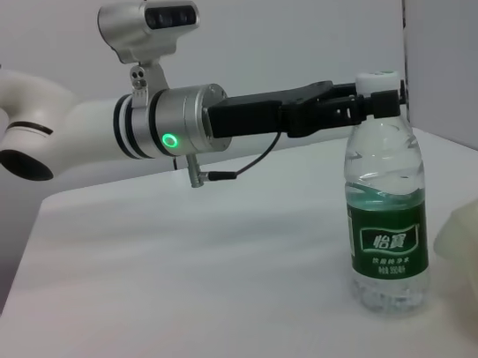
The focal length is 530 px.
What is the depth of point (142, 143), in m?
0.46
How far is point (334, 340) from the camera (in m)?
0.39
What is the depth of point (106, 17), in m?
0.43
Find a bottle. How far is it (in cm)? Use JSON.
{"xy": [384, 188], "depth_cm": 38.4}
